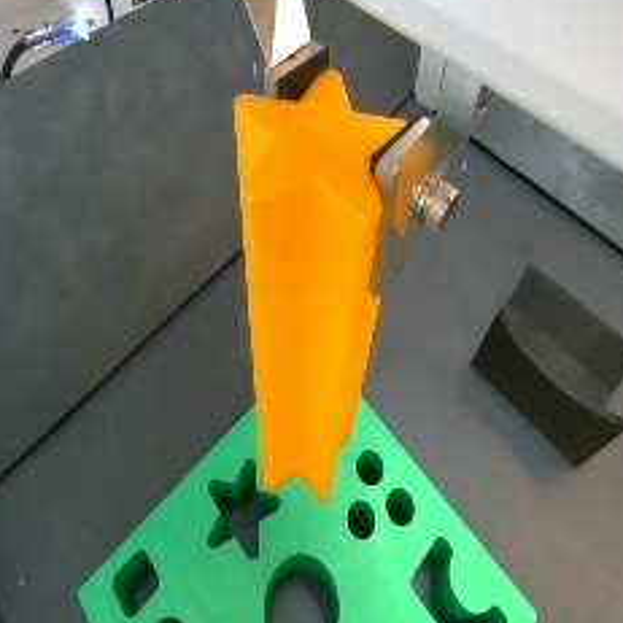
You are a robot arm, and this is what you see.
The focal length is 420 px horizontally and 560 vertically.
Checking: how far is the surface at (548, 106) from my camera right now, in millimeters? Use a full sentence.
Seen from the camera, the surface at (548, 106) lies at a depth of 66 mm.

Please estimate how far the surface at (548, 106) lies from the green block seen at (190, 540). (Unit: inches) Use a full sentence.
Measured in 3D, the distance from the surface at (548, 106) to the green block seen at (190, 540) is 12.3 in.

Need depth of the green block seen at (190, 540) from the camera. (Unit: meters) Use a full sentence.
In this image, the depth of the green block seen at (190, 540) is roughly 0.308 m.

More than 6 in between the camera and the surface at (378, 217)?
no

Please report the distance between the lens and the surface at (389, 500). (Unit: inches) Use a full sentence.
The distance between the lens and the surface at (389, 500) is 13.5 in.

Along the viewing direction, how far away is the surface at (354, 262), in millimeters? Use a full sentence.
The surface at (354, 262) has a depth from the camera of 118 mm.

